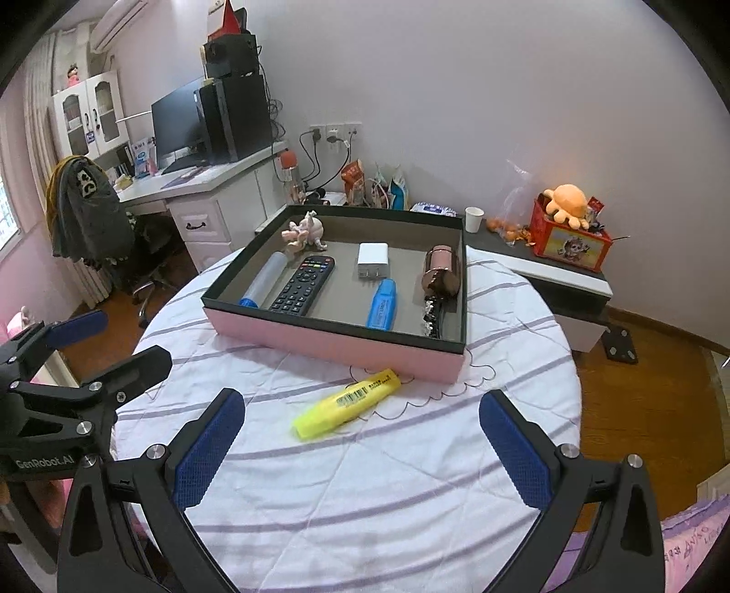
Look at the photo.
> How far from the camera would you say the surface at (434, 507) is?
0.173 m
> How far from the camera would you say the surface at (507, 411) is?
0.086 m
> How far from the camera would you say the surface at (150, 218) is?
1.106 m
